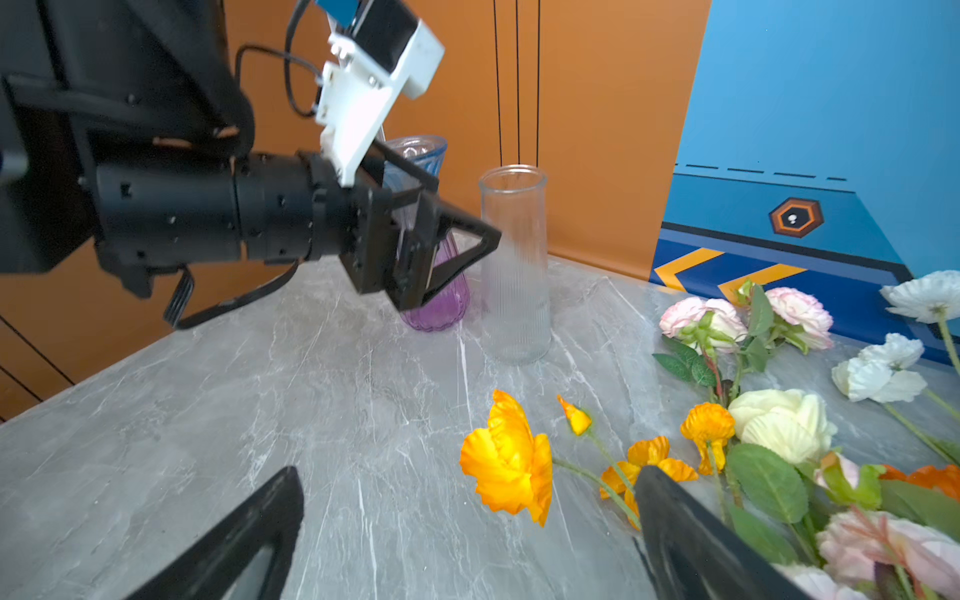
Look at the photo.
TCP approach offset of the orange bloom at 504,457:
6.1 cm
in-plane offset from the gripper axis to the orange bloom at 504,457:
2.1 cm to the right, 6.7 cm down
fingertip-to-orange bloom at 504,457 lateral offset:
2.1 cm to the right
